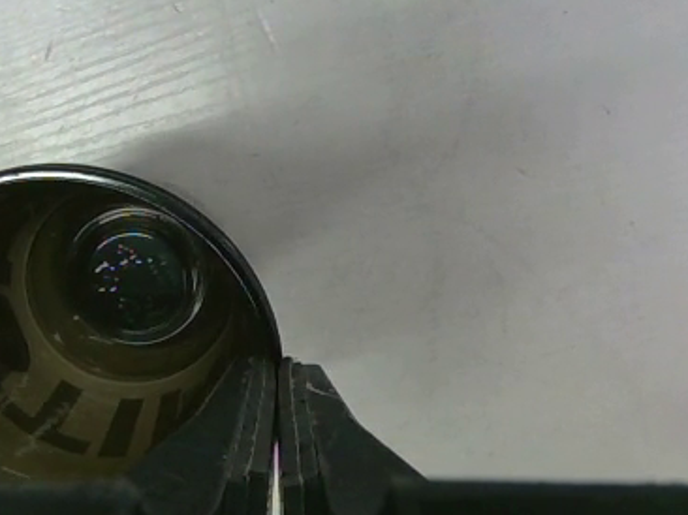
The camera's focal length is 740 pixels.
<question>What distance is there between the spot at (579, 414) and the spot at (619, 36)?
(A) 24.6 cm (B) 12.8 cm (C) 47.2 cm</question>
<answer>B</answer>
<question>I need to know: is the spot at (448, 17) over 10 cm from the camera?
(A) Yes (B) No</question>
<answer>A</answer>
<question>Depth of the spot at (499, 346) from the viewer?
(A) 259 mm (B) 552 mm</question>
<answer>A</answer>
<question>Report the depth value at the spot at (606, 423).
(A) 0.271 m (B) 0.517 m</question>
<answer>A</answer>
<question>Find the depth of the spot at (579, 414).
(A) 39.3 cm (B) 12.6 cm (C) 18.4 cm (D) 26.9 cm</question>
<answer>D</answer>
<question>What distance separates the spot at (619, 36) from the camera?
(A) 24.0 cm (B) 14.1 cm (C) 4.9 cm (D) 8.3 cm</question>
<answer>A</answer>
